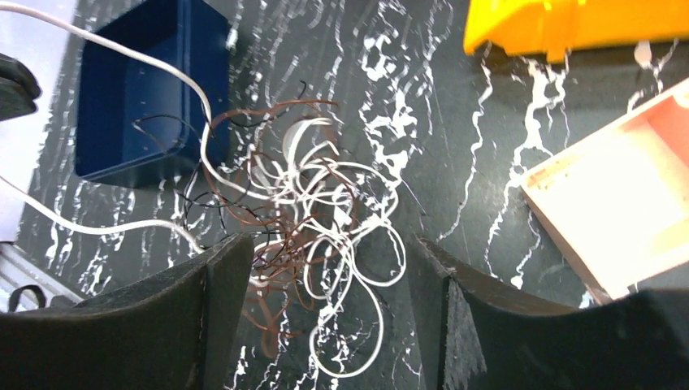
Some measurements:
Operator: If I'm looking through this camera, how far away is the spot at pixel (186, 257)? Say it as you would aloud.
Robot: thirty-eight centimetres
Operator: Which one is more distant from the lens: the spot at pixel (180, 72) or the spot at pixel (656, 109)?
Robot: the spot at pixel (180, 72)
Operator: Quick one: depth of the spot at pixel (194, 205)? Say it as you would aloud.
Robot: thirty-nine centimetres
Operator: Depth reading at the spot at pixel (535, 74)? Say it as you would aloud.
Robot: twenty-five centimetres
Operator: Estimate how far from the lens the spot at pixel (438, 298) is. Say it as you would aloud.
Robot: ten centimetres
